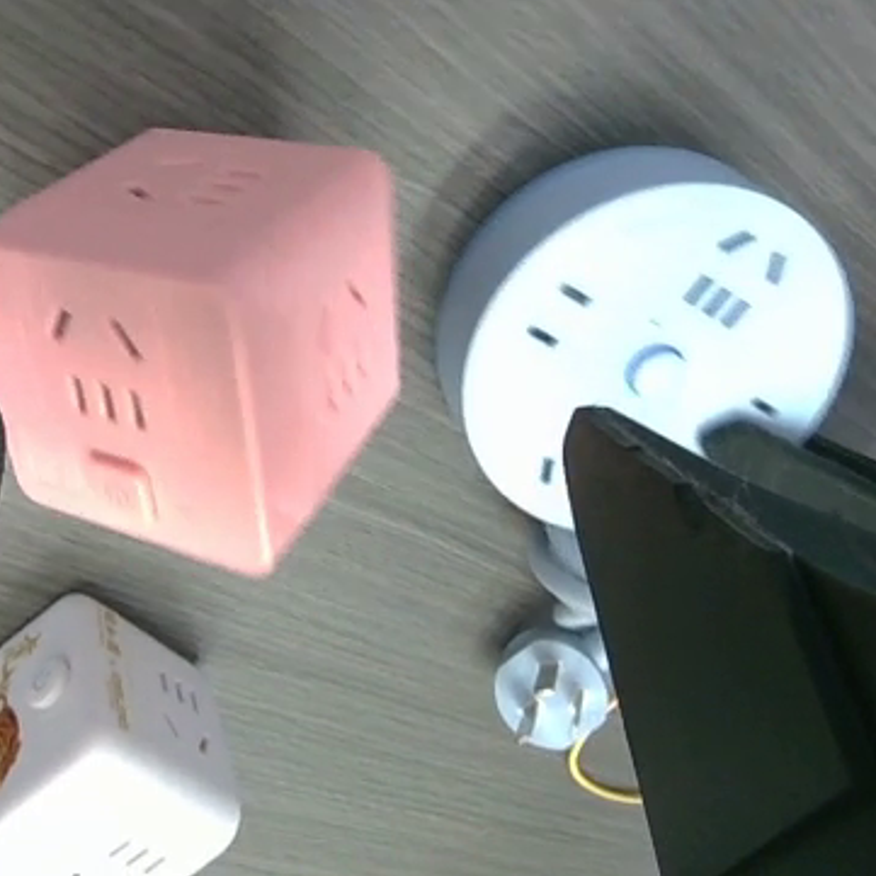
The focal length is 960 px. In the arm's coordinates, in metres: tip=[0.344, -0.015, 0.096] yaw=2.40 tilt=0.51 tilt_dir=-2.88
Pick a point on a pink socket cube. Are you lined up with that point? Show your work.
Pink socket cube: pixel (180, 311)
Where the gripper would land: (283, 403)
Error right in the picture ≈ -0.016 m
Error up in the picture ≈ 0.017 m
Picture right, in the arm's axes = (cos(yaw), sin(yaw)) = (cos(2.40), sin(2.40)) = (-0.737, 0.675)
Picture up, in the arm's axes = (-sin(yaw), cos(yaw)) = (-0.675, -0.737)
Move = error right · picture right + error up · picture up = -0.016 · (-0.737, 0.675) + 0.017 · (-0.675, -0.737) = (0.000, -0.023) m
Goal = tip + move = (0.344, -0.015) + (0.000, -0.023) = (0.344, -0.038) m
Length of the move = √(0.000² + (-0.023)²) = 0.023 m
Lined up (within 0.02 m)? 0.023 ≥ 0.02, so no
